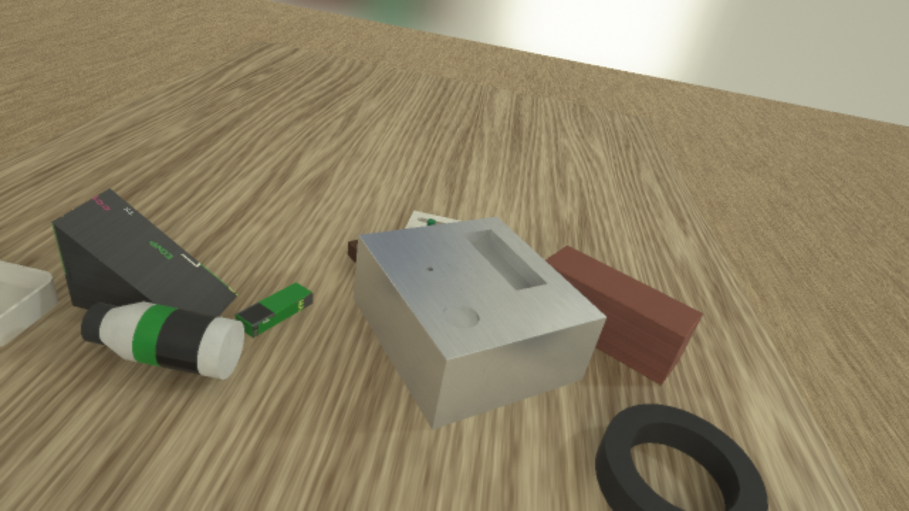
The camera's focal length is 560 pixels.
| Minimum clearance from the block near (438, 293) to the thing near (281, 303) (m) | 0.038 meters |
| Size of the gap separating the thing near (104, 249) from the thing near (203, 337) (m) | 0.007 meters |
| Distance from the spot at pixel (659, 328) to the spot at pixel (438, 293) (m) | 0.195 meters |
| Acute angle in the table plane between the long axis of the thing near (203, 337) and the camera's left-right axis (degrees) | 7 deg |
